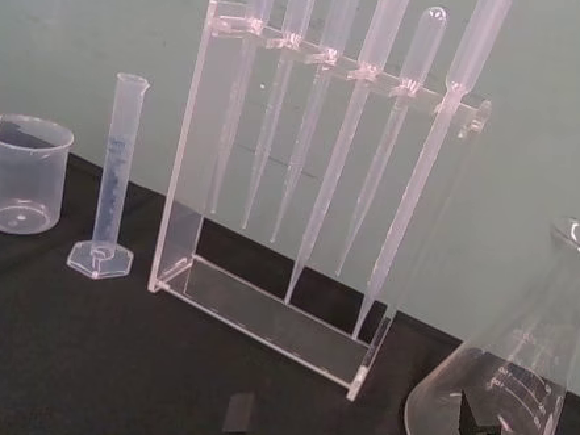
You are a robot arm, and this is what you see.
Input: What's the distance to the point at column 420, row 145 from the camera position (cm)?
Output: 60.7 cm
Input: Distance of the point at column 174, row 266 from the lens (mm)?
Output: 363 mm
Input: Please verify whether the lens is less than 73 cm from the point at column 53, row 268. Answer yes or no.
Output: yes
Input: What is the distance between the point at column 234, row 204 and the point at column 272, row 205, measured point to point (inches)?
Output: 3.3 in
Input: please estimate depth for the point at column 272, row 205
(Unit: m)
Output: 0.692 m
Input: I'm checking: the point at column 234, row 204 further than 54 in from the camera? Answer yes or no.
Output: no
